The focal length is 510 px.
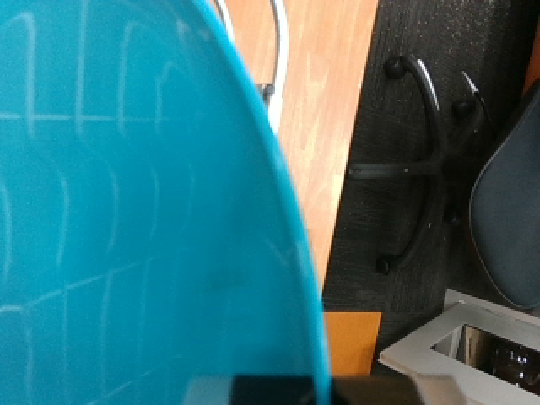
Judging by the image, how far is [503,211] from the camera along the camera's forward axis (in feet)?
3.784

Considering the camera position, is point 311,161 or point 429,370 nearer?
point 311,161

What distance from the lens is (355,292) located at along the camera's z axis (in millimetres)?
1528

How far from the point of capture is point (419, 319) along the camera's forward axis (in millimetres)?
1740

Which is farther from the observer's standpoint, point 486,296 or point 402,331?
point 486,296

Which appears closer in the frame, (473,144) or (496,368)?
(473,144)

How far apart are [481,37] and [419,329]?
977 millimetres

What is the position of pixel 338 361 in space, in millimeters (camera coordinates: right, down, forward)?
(176, 471, 1527)

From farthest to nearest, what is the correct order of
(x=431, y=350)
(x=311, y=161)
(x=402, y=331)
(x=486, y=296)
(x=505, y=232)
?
(x=486, y=296), (x=402, y=331), (x=431, y=350), (x=505, y=232), (x=311, y=161)

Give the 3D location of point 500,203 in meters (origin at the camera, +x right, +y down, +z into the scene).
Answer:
(0.484, 0.003, 1.136)

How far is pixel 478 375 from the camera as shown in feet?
4.610

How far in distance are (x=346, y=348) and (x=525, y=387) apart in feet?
2.166

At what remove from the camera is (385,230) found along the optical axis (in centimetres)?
156.2

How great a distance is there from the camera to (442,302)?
181.4 cm

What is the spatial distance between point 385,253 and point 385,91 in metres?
0.483

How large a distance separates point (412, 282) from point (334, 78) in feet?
4.596

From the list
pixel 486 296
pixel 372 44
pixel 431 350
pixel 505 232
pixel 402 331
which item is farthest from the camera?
pixel 486 296

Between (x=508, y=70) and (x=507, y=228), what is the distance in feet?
2.942

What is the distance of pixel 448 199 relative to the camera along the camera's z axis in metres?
1.682

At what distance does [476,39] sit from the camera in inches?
67.01

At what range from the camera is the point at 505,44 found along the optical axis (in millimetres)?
1807

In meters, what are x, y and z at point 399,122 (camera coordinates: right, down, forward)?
(0.356, -0.236, 1.530)

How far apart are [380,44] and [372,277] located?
0.675 metres
